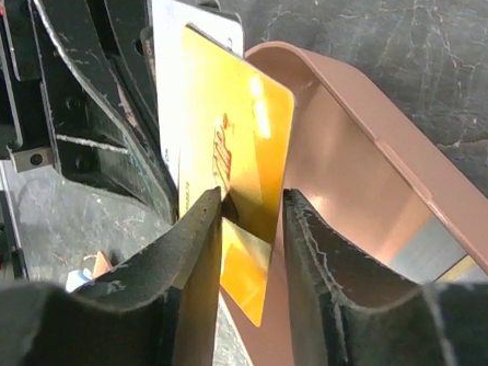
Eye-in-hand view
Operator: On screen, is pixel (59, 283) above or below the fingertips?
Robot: below
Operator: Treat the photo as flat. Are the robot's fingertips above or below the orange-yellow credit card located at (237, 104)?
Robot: below
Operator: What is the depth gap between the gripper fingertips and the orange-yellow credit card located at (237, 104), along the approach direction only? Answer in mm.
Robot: 9 mm
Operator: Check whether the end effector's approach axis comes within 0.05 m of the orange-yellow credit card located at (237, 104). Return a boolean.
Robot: true
